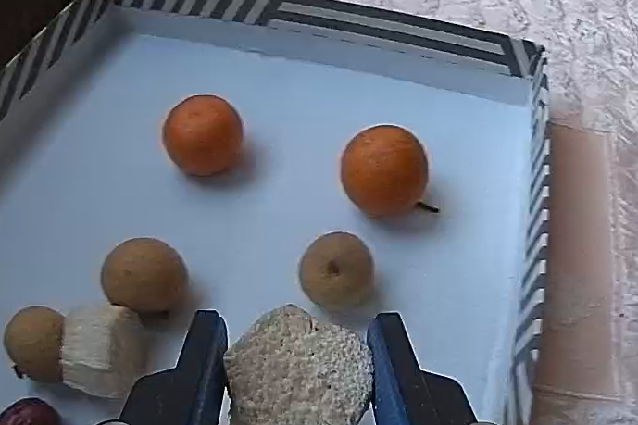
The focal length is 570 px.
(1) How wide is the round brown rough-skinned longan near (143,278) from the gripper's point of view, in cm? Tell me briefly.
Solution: About 2.8 cm across.
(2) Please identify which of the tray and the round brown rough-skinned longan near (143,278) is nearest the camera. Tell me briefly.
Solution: It looks like the round brown rough-skinned longan is nearer.
